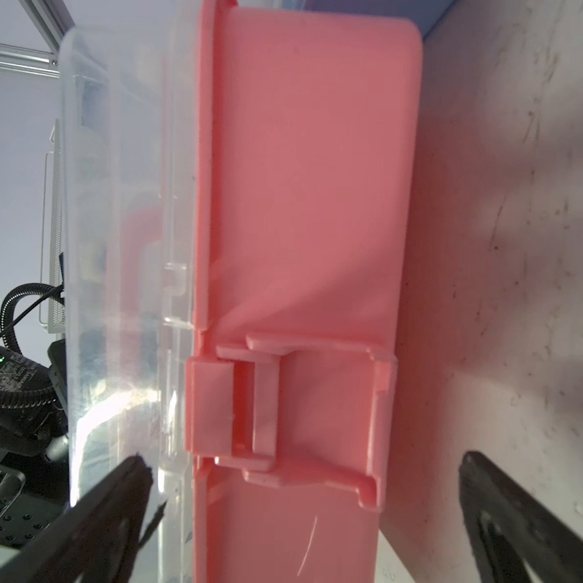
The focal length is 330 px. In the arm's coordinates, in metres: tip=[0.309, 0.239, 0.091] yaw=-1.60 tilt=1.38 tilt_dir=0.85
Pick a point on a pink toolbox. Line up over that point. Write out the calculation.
Pink toolbox: pixel (239, 130)
Where the gripper would land: (302, 473)
Gap right in the image ≈ 0.018 m (measured parallel to the ground, though from here the point appears left of the landing spot)
Gap up in the image ≈ 0.088 m
Image right, in the arm's axes = (cos(yaw), sin(yaw)) = (cos(-1.60), sin(-1.60)) = (-0.029, -1.000)
Image up, in the arm's axes = (-sin(yaw), cos(yaw)) = (1.000, -0.029)
Move = gap right × image right + gap up × image up = 0.018 × (-0.029, -1.000) + 0.088 × (1.000, -0.029) = (0.087, -0.021) m
Target = tip + move = (0.309, 0.239) + (0.087, -0.021) = (0.396, 0.218) m
Distance to move = √(0.087² + (-0.021)²) = 0.089 m
Lined up to begin with (within 0.02 m)? 0.089 ≥ 0.02, so no
